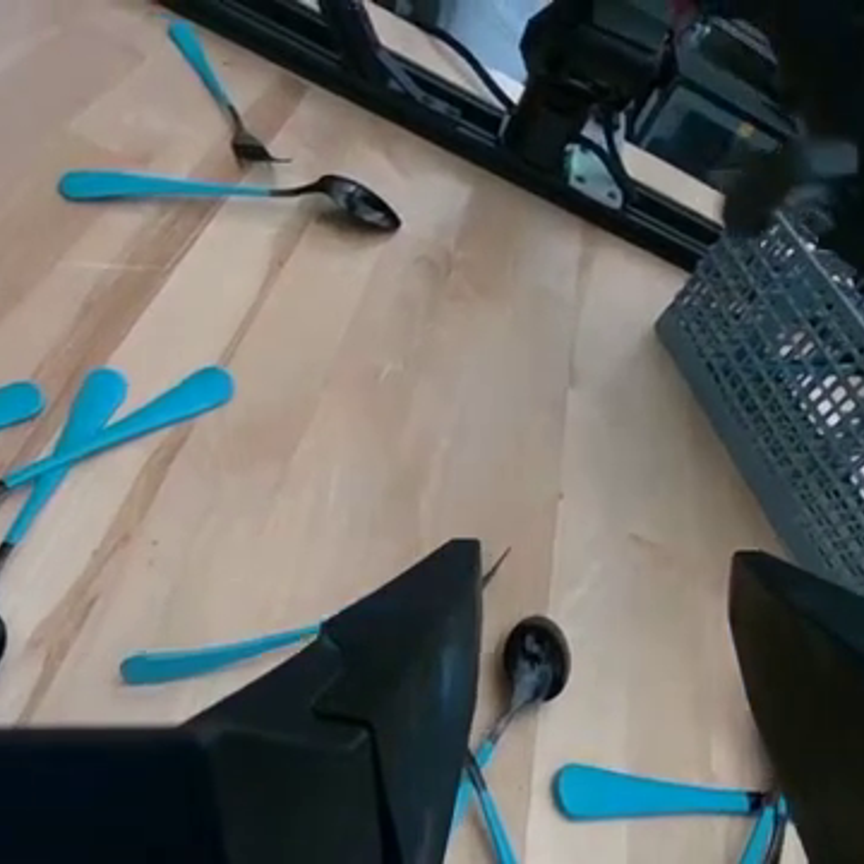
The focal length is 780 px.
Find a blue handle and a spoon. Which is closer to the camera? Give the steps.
Blue handle: pixel (202, 392), depth ~ 37.0 cm
Spoon: pixel (368, 212), depth ~ 50.0 cm
Depths: 37.0 < 50.0
Answer: blue handle
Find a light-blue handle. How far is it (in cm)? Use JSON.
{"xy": [10, 406], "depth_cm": 32.1}
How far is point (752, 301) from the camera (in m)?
0.52
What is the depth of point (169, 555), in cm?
31.5
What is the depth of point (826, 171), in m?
0.31
